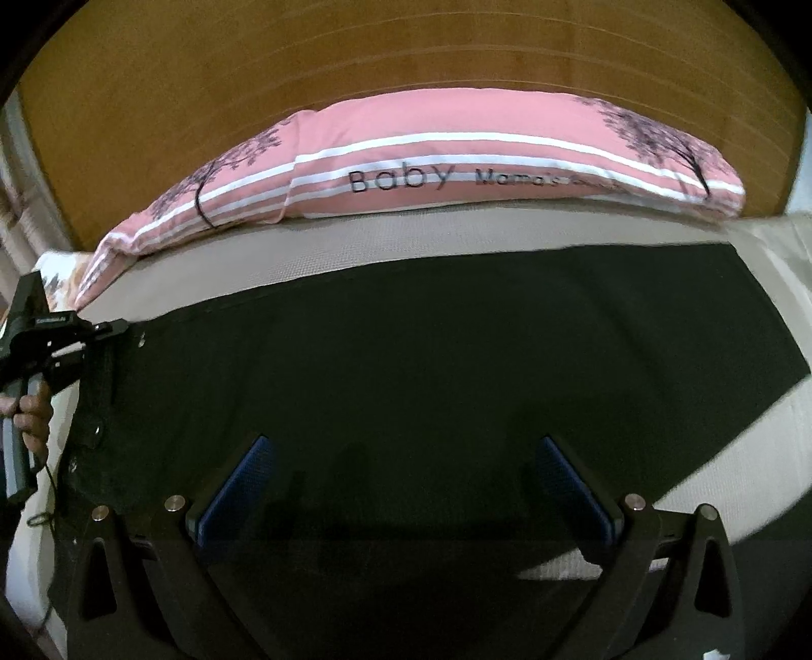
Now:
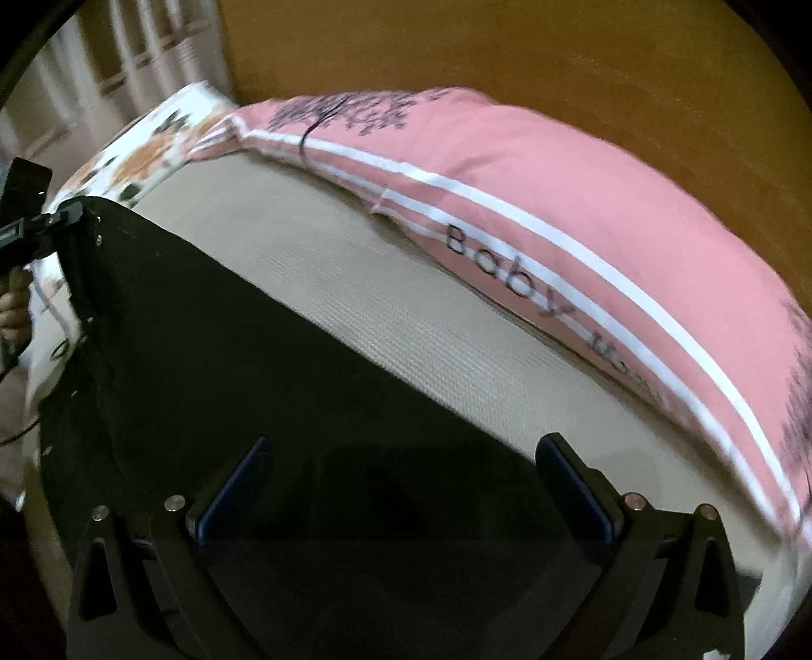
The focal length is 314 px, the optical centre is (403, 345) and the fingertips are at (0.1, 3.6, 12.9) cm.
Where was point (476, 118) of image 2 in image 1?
[325, 113]
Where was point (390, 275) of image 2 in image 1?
[323, 238]
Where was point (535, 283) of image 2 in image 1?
[423, 170]
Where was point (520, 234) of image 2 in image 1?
[397, 149]
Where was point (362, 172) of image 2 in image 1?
[263, 187]
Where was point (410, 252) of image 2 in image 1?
[322, 224]
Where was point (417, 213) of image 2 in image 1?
[323, 182]
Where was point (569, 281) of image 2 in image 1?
[442, 153]
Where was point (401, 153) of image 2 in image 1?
[291, 154]
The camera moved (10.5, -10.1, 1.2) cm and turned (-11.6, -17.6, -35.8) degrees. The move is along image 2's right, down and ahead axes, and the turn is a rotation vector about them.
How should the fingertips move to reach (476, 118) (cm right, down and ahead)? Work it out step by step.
Same point in image 1: (325, 113)
Lens distortion: too large to triangulate
Estimated depth ~ 17.8 cm
Right of the camera ~ 5.2 cm
Down from the camera ~ -16.3 cm
From the fingertips = (right, down, depth) - fingertips = (5.2, -16.3, 17.8) - (0.1, 3.6, 12.9) = (5.1, -19.9, 4.9) cm
Is that point where the fingertips would close? no
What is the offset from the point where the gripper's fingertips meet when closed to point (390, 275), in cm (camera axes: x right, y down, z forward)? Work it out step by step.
Same point in image 1: (323, 238)
Lens distortion: small
Without the rotation = (323, 238) rotated by (11.6, 17.6, 35.8) degrees = (519, 164)
Shift in x = 519 - 390 = 129 px
Pixels from centre = 519 - 403 = 116 px
Depth = (focal length * move right - pixels from centre * move ahead) / shift = (314 * 10.5 - 116 * 1.2) / 129 = (3297 - 139.2) / 129 = 3157.8 / 129 = 24.5 cm
Right of the camera = (x - centre x) * depth / focal length = (390 - 403) * 24.5 / 314 = -1.0 cm
Down from the camera = (y - centre y) * depth / focal length = (275 - 345) * 24.5 / 314 = -5.5 cm
From the fingertips = (right, down, depth) - fingertips = (-1.0, -5.5, 24.5) - (0.1, 3.6, 12.9) = (-1.1, -9.1, 11.6) cm
Is that point where the fingertips would close? no
